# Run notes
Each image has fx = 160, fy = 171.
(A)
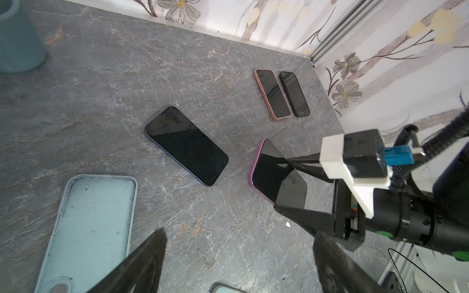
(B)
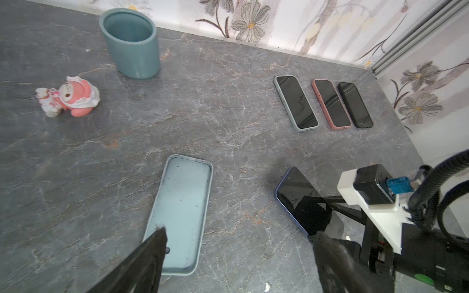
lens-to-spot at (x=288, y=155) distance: 35 centimetres
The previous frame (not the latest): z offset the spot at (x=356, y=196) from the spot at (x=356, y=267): 9 centimetres
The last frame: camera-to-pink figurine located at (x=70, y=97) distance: 22 centimetres
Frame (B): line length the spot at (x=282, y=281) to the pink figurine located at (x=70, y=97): 39 centimetres
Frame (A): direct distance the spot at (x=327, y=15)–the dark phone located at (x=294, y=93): 33 centimetres
